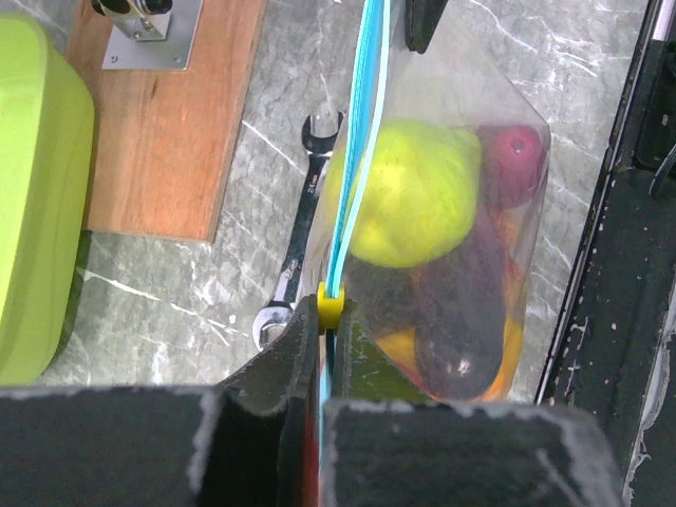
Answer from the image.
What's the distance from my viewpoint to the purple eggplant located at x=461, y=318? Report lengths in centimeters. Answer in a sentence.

The camera sees the purple eggplant located at x=461, y=318 at a depth of 19 cm.

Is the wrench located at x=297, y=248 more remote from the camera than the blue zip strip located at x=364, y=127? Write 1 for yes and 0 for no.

1

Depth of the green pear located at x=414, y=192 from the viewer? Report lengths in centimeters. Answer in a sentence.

From the viewpoint of this photo, the green pear located at x=414, y=192 is 18 cm away.

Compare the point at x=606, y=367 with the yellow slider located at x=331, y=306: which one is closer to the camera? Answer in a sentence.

From the camera's viewpoint, the closer of the point at x=606, y=367 and the yellow slider located at x=331, y=306 is the yellow slider located at x=331, y=306.

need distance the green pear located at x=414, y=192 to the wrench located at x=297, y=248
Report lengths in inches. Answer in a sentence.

The distance of the green pear located at x=414, y=192 from the wrench located at x=297, y=248 is about 9 in.

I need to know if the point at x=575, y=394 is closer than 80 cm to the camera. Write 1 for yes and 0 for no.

1

